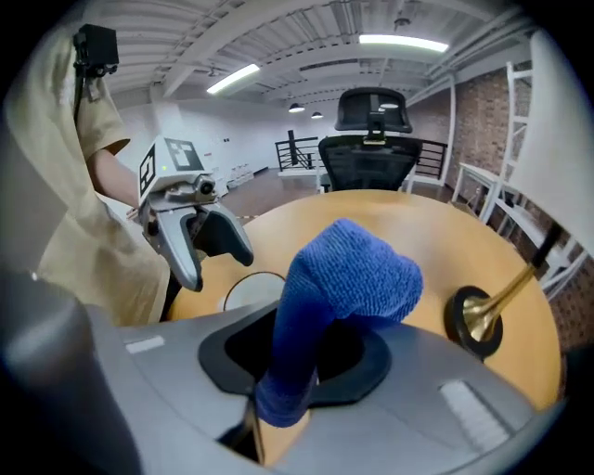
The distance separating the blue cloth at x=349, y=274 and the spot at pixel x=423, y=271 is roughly 11 inches.
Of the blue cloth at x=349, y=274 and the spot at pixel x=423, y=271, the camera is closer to the blue cloth at x=349, y=274.
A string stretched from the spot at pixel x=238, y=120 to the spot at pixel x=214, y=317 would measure 206 inches.
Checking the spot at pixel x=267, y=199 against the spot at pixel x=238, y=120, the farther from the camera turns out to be the spot at pixel x=238, y=120.
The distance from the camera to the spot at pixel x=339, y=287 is 3 inches.
